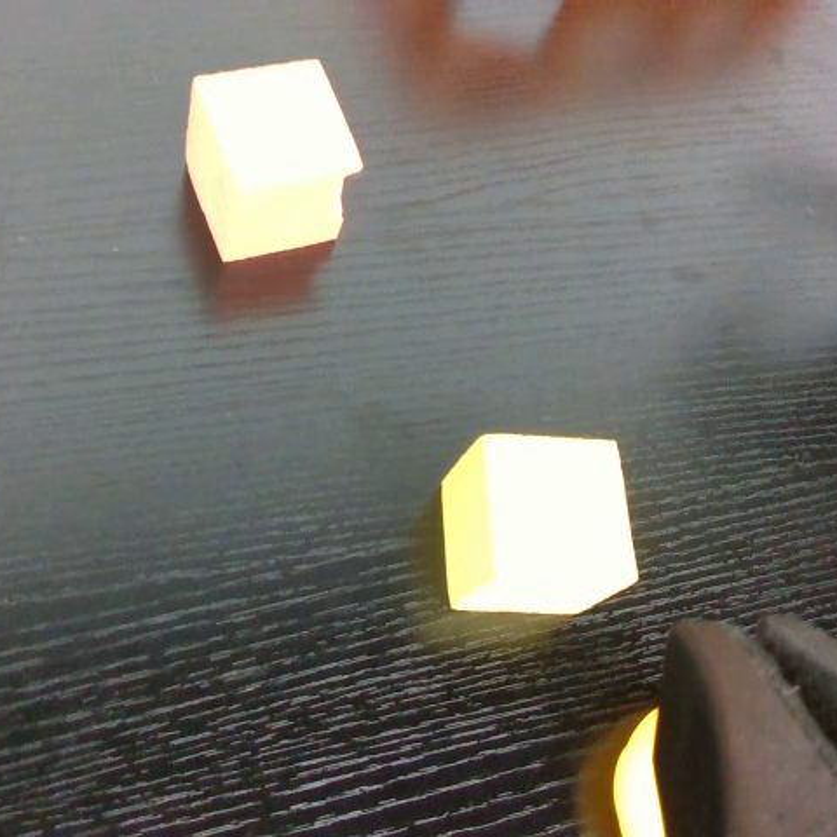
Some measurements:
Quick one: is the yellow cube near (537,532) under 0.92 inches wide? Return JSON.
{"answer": false}
